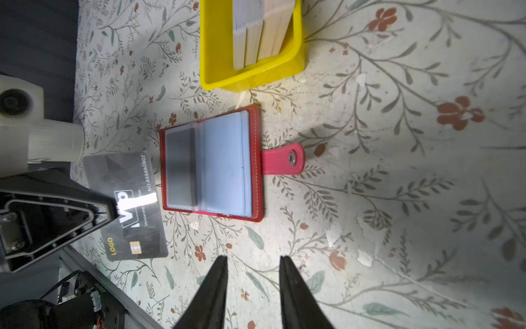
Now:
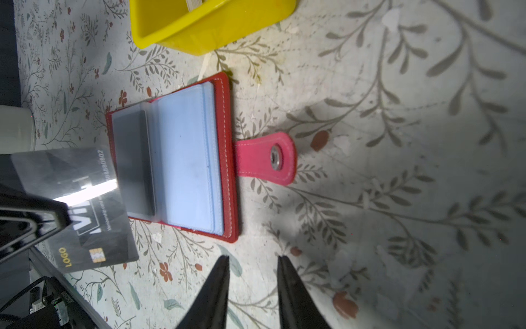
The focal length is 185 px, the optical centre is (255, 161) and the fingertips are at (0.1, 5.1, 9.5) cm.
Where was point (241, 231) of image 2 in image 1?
[264, 215]
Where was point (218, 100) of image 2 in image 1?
[251, 122]
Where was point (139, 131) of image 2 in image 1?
[188, 143]
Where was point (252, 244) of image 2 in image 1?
[272, 223]
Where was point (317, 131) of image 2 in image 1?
[318, 144]
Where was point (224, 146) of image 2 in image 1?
[255, 154]
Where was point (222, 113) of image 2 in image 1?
[254, 131]
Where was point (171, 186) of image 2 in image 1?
[211, 183]
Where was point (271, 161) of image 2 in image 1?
[289, 160]
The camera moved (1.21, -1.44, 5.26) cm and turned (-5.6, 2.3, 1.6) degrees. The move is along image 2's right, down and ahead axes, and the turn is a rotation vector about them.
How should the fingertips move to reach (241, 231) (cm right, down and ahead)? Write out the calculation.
Same point in image 1: (264, 215)
Lens distortion: small
With the camera's turn undone = (264, 215) rotated by (5.6, -2.3, -1.6) degrees = (258, 196)
Parallax in y = 196 - 231 = -35 px
Pixels from centre = 196 - 161 = 35 px
Depth = (focal length · move down - pixels from centre · move ahead) / parallax = (185 · (-1.44) - 35 · 5.26) / (-35) = (-266.4 - 184.1) / (-35) = -450.5 / (-35) = 12.9 cm
Right of the camera ≈ -0.9 cm
Down from the camera ≈ 4.6 cm
Offset = (right, down, depth) - fingertips = (-0.9, 4.6, 12.9) - (0.1, 5.1, 9.5) = (-1.0, -0.5, 3.4) cm
Would the fingertips close on that exact spot? no
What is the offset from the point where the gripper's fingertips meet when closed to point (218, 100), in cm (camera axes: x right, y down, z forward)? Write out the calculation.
Same point in image 1: (251, 122)
Lens distortion: small
With the camera's turn undone = (251, 122) rotated by (5.6, -2.3, -1.6) degrees = (242, 103)
Parallax in x = 242 - 218 = 24 px
Pixels from centre = 242 - 255 = -13 px
Depth = (focal length · move right - pixels from centre · move ahead) / parallax = (185 · 1.21 - (-13) · 5.26) / 24 = (223.85 - (-68.38)) / 24 = 292.23 / 24 = 12.2 cm
Right of the camera ≈ -2.4 cm
Down from the camera ≈ -3.8 cm
Offset = (right, down, depth) - fingertips = (-2.4, -3.8, 12.2) - (0.1, 5.1, 9.5) = (-2.5, -8.9, 2.7) cm
Would the fingertips close on that exact spot? no
